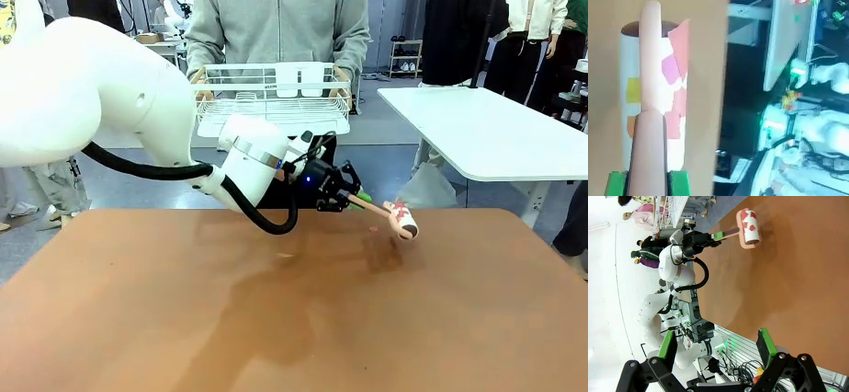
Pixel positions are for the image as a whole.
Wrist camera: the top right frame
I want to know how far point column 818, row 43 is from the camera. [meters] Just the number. 4.299
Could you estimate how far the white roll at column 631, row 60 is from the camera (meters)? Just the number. 0.200
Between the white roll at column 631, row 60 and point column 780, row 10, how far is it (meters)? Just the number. 1.278
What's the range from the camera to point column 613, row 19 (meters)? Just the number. 0.274
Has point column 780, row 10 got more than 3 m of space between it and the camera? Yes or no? No
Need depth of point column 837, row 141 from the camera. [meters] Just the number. 1.518
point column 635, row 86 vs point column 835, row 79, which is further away point column 835, row 79
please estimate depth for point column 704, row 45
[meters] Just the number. 0.478
